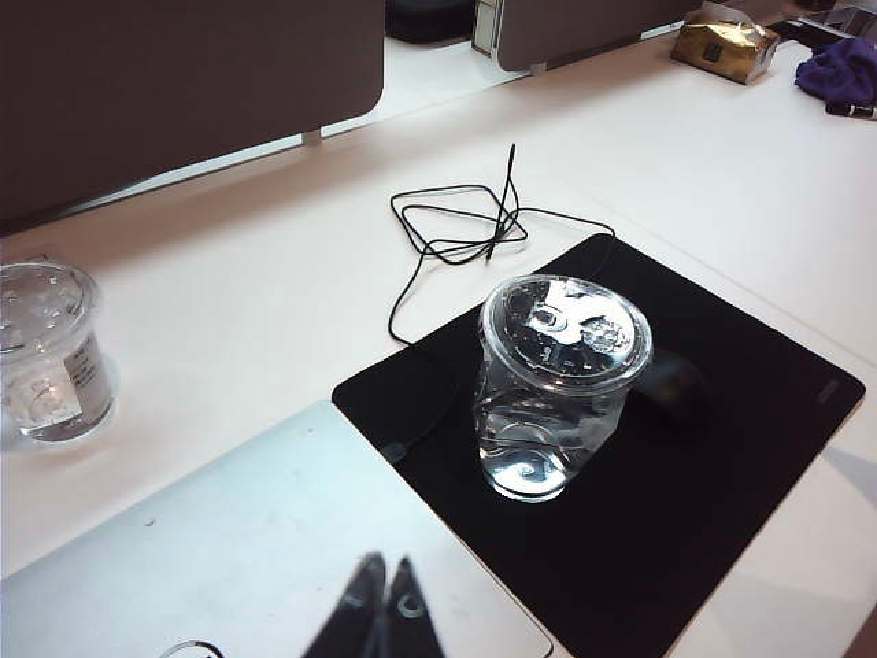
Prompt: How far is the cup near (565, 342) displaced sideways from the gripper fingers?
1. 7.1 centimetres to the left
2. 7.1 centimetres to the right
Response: 2. 7.1 centimetres to the right

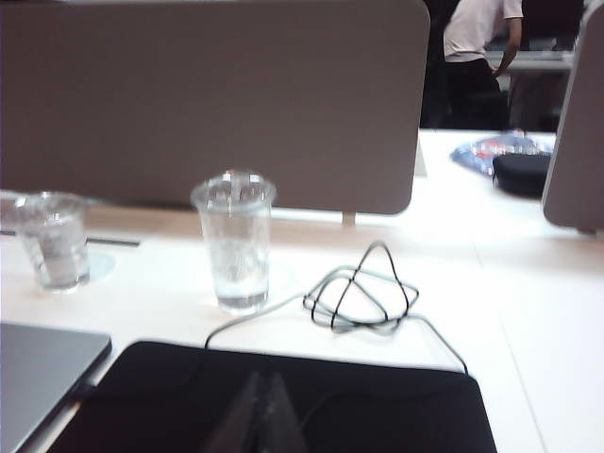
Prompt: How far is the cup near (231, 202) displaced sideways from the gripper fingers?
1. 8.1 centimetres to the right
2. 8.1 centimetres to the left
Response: 2. 8.1 centimetres to the left

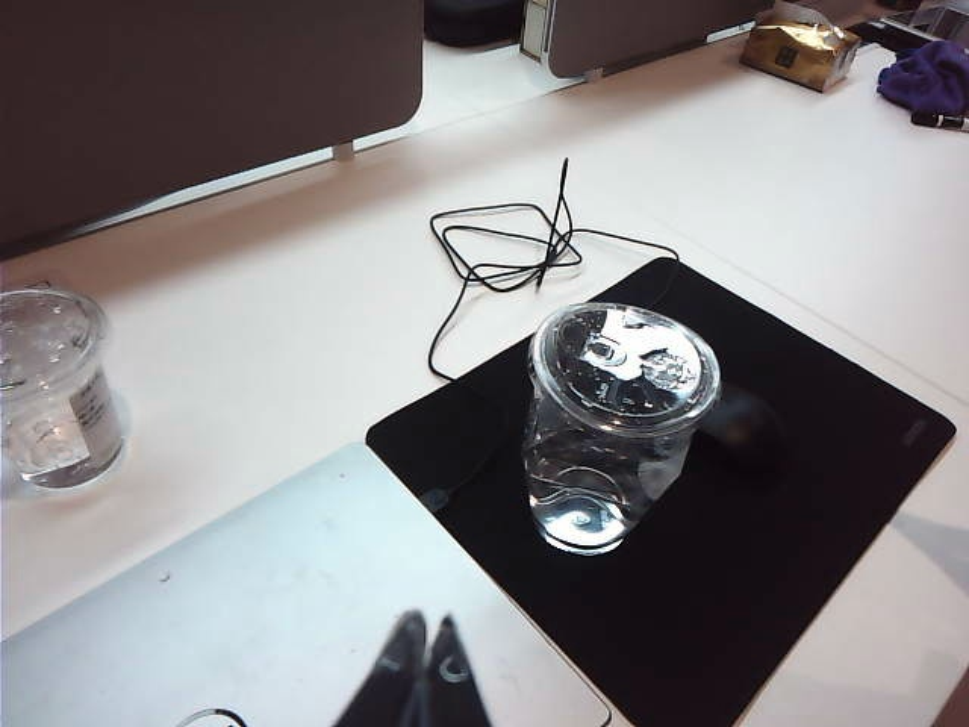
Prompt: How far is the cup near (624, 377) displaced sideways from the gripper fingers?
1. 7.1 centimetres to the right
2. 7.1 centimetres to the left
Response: 1. 7.1 centimetres to the right

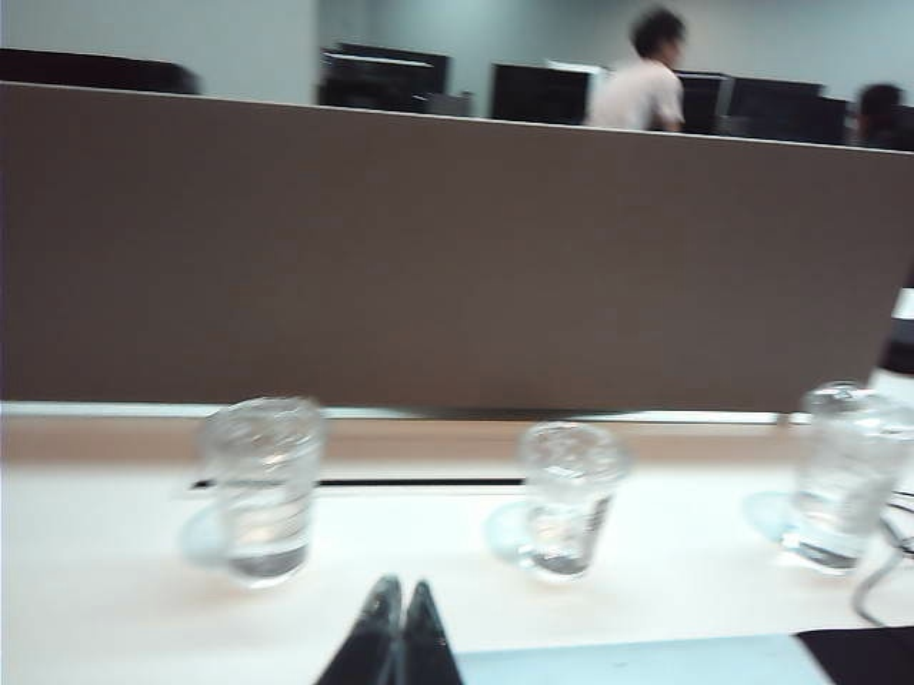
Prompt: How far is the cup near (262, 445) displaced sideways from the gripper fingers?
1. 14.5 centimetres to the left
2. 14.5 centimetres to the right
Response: 1. 14.5 centimetres to the left

